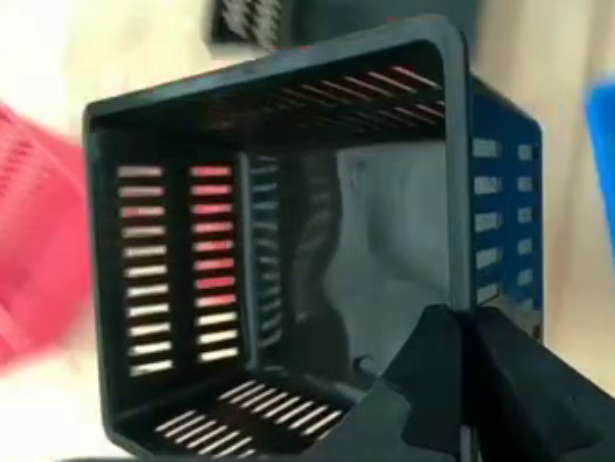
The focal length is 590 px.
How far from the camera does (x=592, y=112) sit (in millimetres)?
238

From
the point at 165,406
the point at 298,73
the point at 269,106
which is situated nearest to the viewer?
the point at 298,73

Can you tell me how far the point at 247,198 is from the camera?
230 millimetres

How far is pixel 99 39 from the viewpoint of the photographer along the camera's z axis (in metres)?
0.454

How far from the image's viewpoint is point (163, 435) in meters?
0.201

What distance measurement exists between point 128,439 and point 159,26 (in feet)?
1.018

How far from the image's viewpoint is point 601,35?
0.289 metres

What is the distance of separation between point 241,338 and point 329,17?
221 millimetres

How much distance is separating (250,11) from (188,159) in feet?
0.580

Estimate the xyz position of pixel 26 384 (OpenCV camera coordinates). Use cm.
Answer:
(-19.9, 11.1, 47.0)

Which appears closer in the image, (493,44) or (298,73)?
(298,73)

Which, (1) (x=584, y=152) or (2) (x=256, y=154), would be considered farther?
(1) (x=584, y=152)

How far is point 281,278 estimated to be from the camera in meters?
0.219

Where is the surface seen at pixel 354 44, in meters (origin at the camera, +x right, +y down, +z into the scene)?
(0.010, -0.036, 0.115)

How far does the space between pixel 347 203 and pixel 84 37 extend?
0.343 metres

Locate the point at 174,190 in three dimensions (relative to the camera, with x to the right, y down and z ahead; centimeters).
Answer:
(-4.5, -1.4, 21.9)

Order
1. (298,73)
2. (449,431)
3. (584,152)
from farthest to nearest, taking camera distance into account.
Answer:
(584,152), (298,73), (449,431)

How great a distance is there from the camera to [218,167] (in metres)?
0.226

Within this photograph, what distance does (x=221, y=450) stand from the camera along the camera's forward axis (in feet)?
0.614

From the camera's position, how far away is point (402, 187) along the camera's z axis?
6.86 inches

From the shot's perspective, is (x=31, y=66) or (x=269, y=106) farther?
(x=31, y=66)

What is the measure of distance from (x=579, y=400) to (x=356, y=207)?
0.129 m

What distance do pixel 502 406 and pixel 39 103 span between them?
1.550 feet
